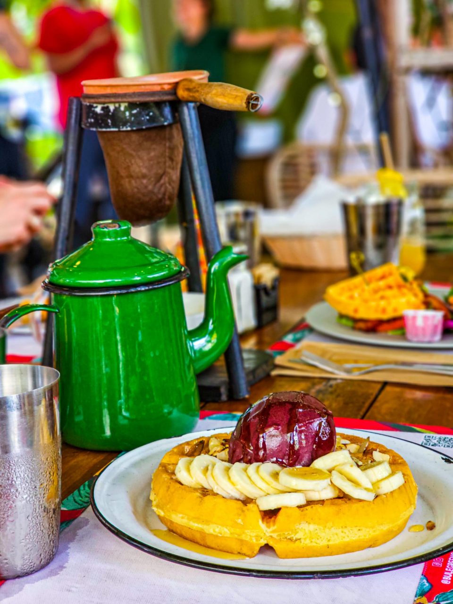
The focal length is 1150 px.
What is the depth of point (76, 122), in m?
1.044
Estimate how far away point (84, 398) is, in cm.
87.6
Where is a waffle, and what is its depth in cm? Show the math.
Position in the image: (282, 521)
Endpoints: (152, 505), (407, 519)
Size in the image = √((407 - 152)² + (519 - 505)²) = 255 px
Real size ≈ 16.2 cm
Distance from the camera = focal length × real size / size in the image = 1150 × 16.2 / 255 = 73.1 cm
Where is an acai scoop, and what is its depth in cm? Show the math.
Position in the image: (284, 431)
Endpoints: (230, 440), (332, 421)
Size in the image = √((332 - 230)² + (440 - 421)²) = 104 px
Real size ≈ 7.0 cm
Distance from the camera = focal length × real size / size in the image = 1150 × 7.0 / 104 = 77.4 cm
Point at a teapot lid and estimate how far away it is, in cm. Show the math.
Position in the image: (113, 260)
Endpoints: (49, 266), (176, 258)
Size in the image = √((176 - 49)² + (266 - 258)²) = 127 px
Real size ≈ 9.7 cm
Distance from the camera = focal length × real size / size in the image = 1150 × 9.7 / 127 = 87.8 cm
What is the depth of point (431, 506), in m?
0.775
